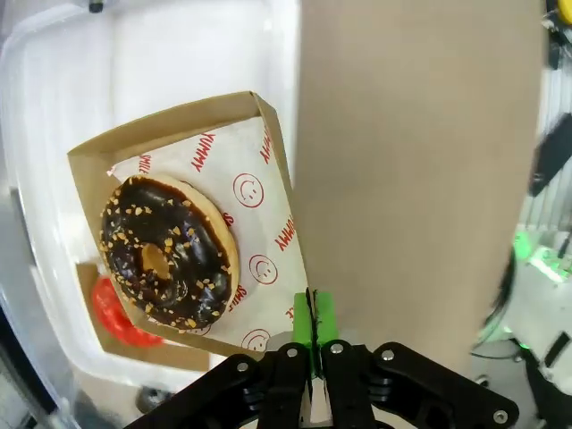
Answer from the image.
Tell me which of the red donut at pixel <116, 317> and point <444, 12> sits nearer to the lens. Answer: Point <444, 12>.
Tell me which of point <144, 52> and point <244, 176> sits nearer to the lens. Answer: Point <244, 176>.
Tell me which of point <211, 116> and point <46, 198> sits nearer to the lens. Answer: Point <211, 116>.
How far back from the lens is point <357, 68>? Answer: 0.241 metres.
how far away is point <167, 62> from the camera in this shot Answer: 0.236 metres.
